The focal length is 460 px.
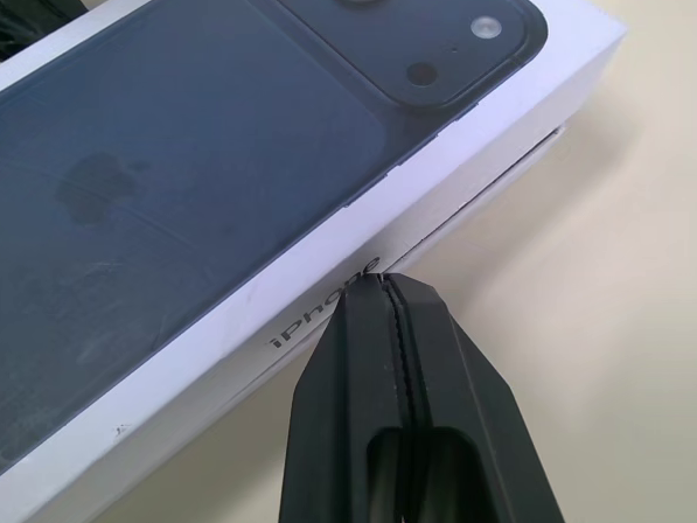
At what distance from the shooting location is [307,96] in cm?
9.7

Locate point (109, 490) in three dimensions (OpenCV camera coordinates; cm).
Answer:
(-4.6, 4.4, 8.7)

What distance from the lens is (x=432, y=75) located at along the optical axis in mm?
96

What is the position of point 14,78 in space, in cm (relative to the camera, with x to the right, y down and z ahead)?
(-7.8, -4.3, 10.5)

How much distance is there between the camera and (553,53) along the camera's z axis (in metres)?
0.093

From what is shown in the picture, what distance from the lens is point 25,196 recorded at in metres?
0.094

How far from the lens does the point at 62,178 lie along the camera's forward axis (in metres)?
0.095

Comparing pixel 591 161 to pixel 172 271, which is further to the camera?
pixel 591 161

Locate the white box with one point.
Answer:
(501, 186)

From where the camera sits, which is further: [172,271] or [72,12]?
[72,12]

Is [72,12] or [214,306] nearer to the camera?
[214,306]

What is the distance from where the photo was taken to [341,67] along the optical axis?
0.099 metres

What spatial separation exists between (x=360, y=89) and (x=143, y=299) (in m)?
0.061

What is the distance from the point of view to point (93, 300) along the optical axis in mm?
86

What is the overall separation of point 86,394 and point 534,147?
11.5 centimetres

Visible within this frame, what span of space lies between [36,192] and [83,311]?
0.030 meters

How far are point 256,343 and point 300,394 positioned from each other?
2.1 centimetres

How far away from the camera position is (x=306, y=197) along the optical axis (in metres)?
0.089
